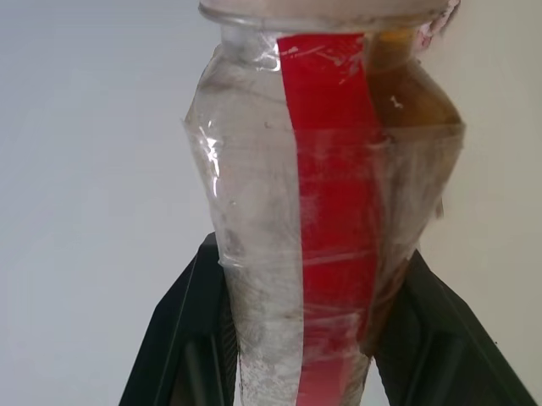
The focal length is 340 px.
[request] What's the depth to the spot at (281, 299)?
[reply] 65 millimetres.
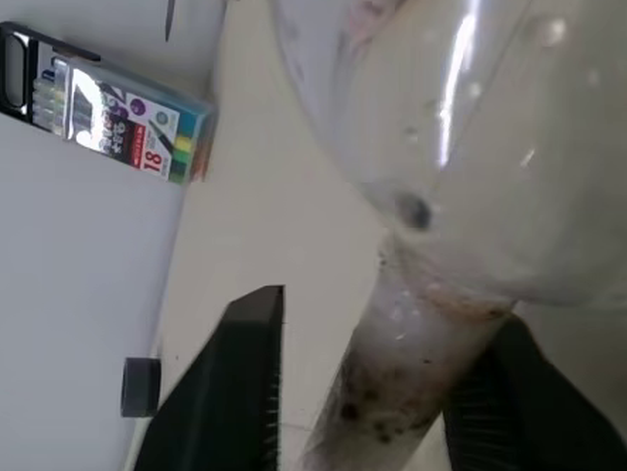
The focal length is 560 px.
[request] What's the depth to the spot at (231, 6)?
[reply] 499 millimetres.
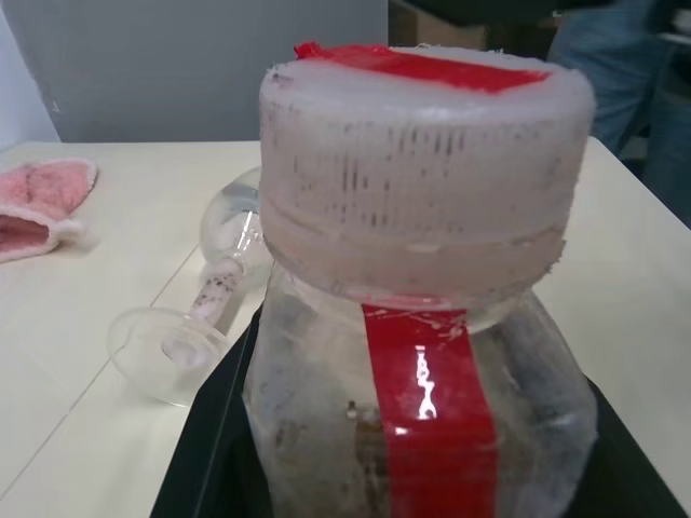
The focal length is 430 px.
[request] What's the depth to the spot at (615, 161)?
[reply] 686 millimetres.
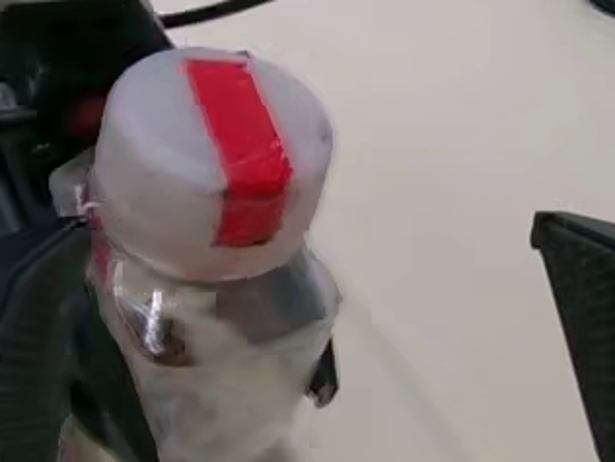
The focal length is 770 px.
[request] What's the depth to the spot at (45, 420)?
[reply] 82 millimetres.
